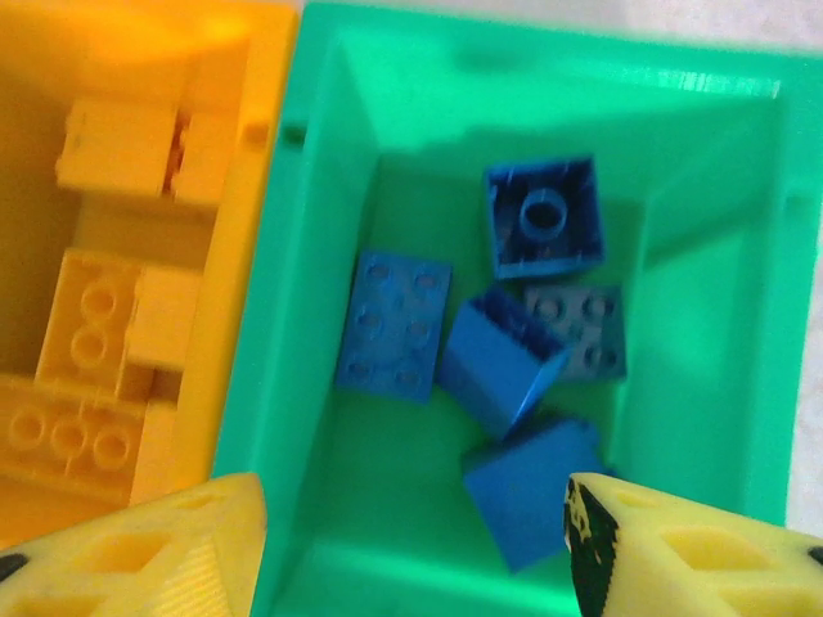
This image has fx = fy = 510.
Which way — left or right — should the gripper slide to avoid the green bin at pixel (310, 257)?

Right.

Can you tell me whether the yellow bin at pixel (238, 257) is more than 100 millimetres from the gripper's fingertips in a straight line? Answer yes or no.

No.

